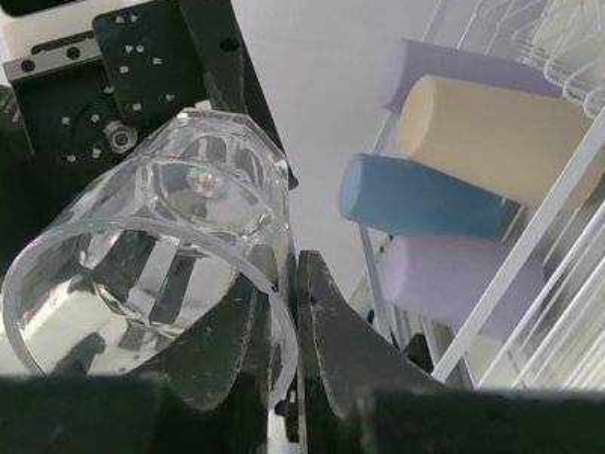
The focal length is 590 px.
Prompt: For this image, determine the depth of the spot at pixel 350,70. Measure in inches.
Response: Its depth is about 27.1 in.

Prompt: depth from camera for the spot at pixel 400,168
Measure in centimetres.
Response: 51.1 cm from the camera.

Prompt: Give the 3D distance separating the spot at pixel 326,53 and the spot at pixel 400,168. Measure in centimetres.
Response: Close to 23.0 cm.

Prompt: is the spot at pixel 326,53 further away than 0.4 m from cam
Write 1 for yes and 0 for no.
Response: 1

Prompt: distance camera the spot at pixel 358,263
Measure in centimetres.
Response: Looks like 87.3 cm.

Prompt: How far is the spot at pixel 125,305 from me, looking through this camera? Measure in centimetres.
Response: 14.0 cm, roughly.

